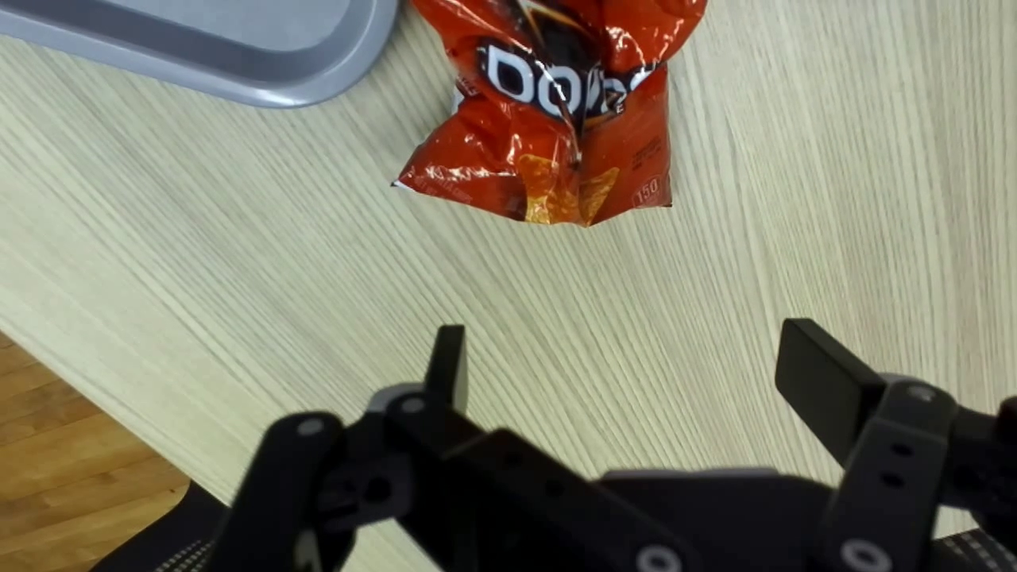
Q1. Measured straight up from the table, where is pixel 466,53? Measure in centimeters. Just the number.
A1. 6.9

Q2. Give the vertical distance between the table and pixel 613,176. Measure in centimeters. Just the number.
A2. 4.5

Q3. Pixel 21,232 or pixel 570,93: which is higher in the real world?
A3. pixel 570,93

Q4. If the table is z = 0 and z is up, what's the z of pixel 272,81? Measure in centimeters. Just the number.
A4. 1.5

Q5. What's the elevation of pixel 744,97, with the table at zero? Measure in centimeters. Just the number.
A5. 0.0

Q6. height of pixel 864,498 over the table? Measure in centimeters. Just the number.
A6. 22.2

